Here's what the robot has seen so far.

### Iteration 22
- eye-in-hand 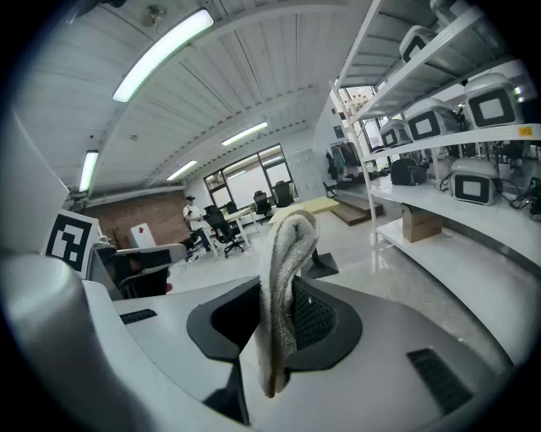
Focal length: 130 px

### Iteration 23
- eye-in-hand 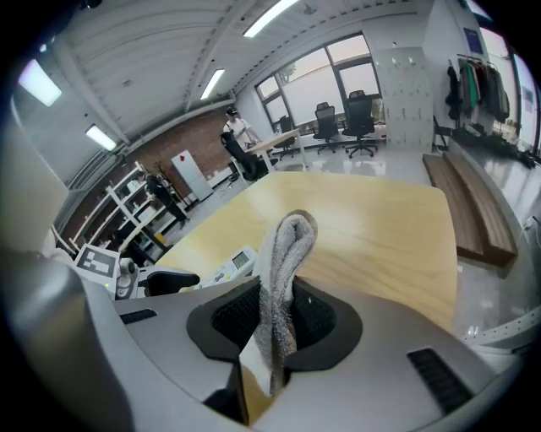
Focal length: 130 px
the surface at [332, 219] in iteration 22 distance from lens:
2.52 m
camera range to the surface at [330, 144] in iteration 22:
3.93 m
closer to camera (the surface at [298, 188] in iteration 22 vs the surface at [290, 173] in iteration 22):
the surface at [298, 188] in iteration 22
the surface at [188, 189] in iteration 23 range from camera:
3.66 m
